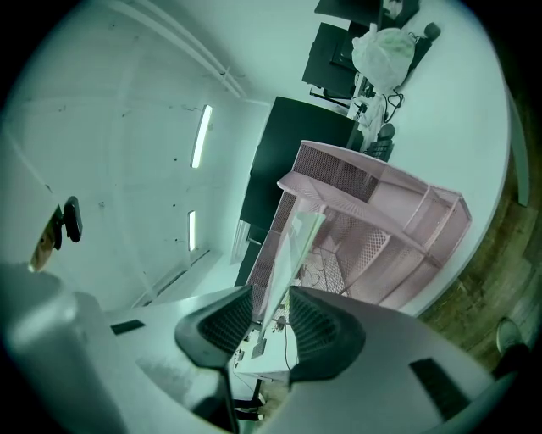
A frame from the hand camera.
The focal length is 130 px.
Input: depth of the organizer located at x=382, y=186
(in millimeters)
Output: The depth of the organizer located at x=382, y=186 is 292 millimeters.
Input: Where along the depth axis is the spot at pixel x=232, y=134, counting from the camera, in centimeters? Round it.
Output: From the viewpoint of this photo, the spot at pixel x=232, y=134 is 267 centimeters away.
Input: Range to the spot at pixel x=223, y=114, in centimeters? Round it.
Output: From the lens, the spot at pixel x=223, y=114 is about 235 centimeters away.
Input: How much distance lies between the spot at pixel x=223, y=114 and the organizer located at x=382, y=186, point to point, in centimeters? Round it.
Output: The spot at pixel x=223, y=114 and the organizer located at x=382, y=186 sit about 341 centimeters from each other.
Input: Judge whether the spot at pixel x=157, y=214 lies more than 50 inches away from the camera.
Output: Yep.
